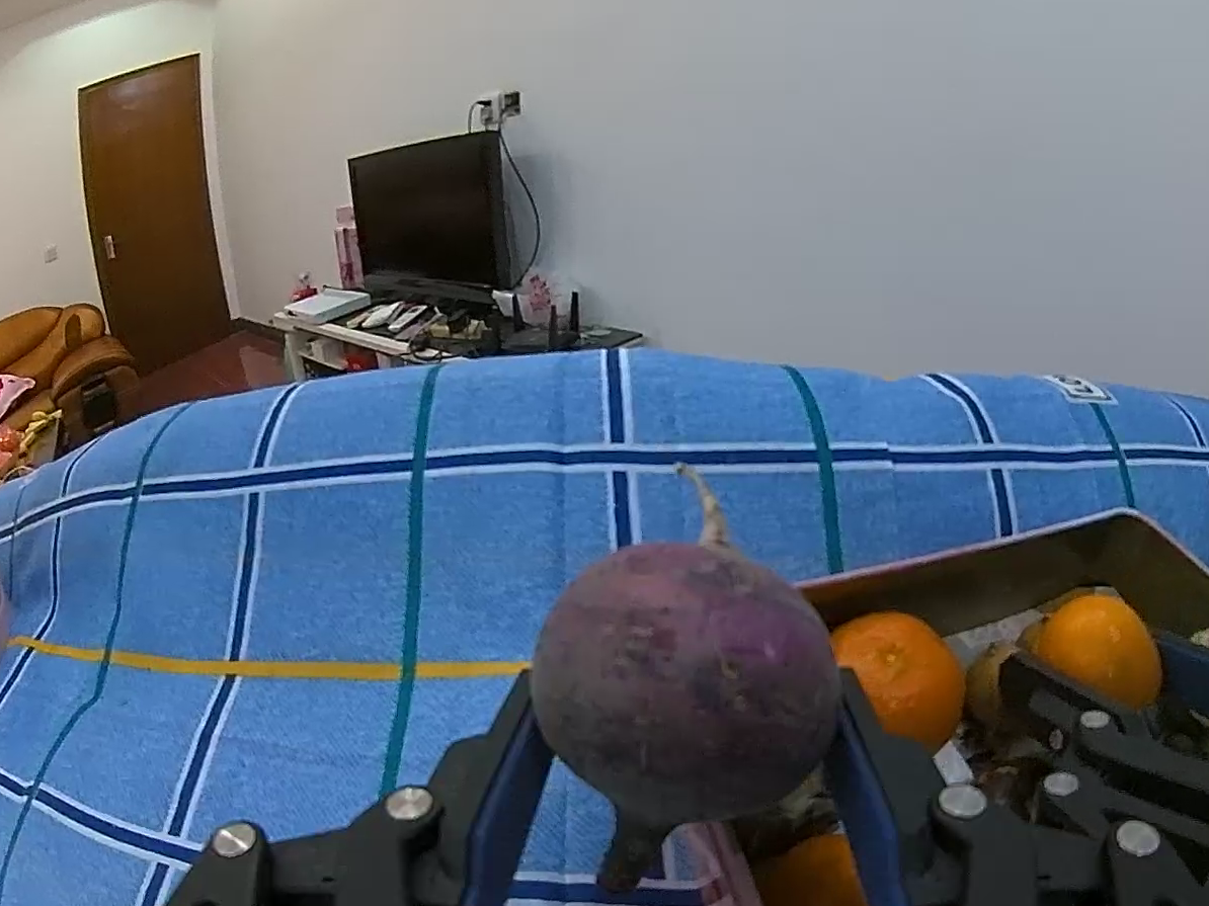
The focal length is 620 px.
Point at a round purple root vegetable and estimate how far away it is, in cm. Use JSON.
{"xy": [683, 682], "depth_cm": 8.1}
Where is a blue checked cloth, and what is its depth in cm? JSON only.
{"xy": [261, 609], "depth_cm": 19.8}
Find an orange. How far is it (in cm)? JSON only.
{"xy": [903, 664], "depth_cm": 15.5}
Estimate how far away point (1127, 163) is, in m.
0.711
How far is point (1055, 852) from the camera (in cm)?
6.7
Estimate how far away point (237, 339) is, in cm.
322.5
